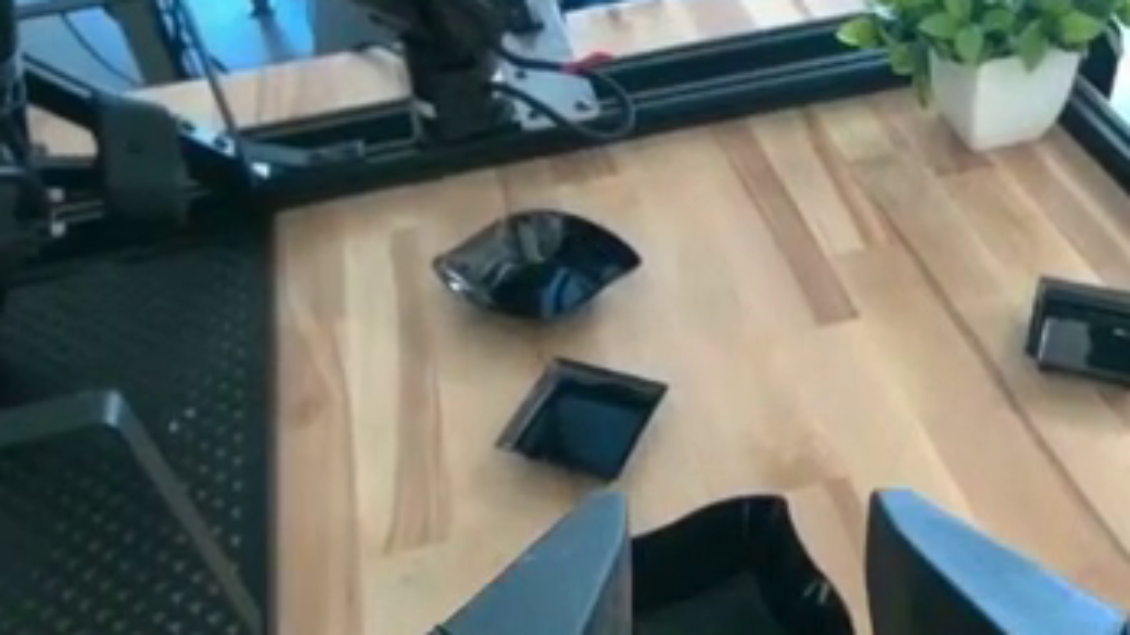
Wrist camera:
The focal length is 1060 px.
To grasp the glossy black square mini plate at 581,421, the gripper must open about 5.7 cm.
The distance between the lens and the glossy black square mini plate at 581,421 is 50.1 cm.
